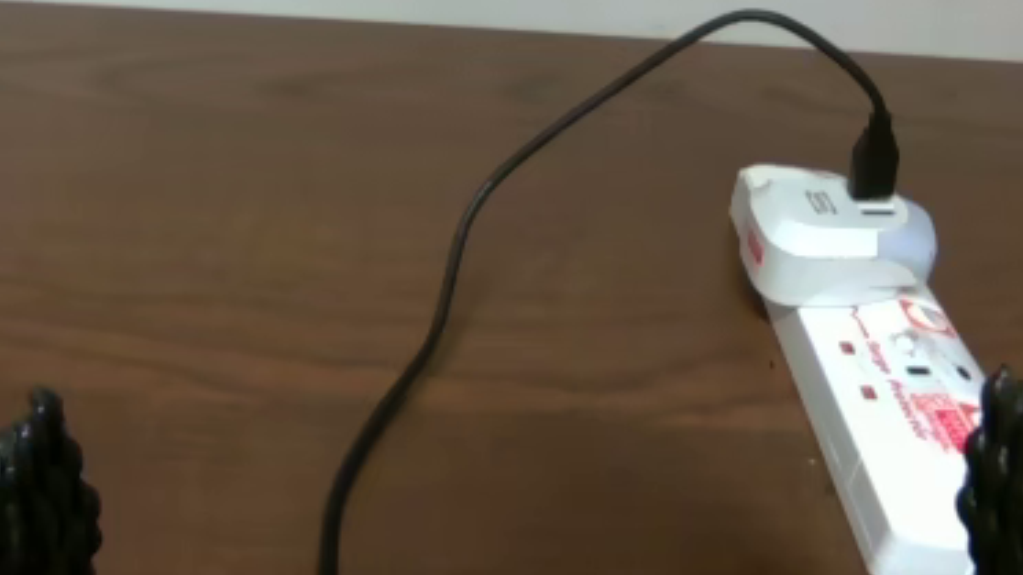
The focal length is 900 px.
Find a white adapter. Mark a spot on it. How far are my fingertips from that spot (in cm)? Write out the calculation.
Where the fingertips would meet: at (506, 491), depth ≈ 9.5 cm
White adapter: at (837, 254), depth ≈ 32.9 cm
Ahead = object depth - fingertip depth = 32.9 - 9.5 = 23.4 cm
Right of the fingertips ≈ 12.2 cm
Down from the fingertips ≈ -0.1 cm
Total distance = √(ahead² + right² + down²) = √(23.4² + 12.2² + (-0.1)²) = 26.4 cm
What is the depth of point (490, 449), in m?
0.303
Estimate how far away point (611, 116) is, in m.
0.512
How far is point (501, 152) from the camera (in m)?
0.472
